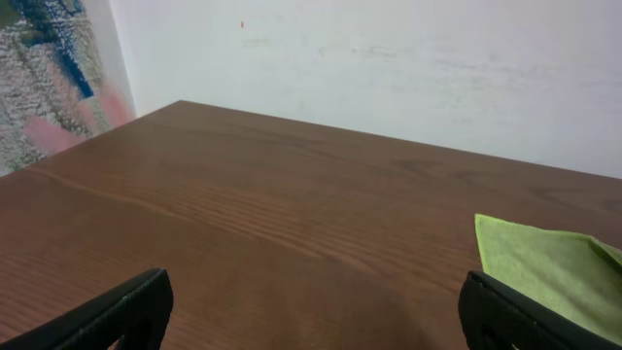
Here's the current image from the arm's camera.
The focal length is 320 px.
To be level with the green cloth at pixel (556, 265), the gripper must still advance 19.2 centimetres.
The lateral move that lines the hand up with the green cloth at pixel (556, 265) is 26.4 centimetres right.
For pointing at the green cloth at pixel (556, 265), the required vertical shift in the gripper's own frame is down.
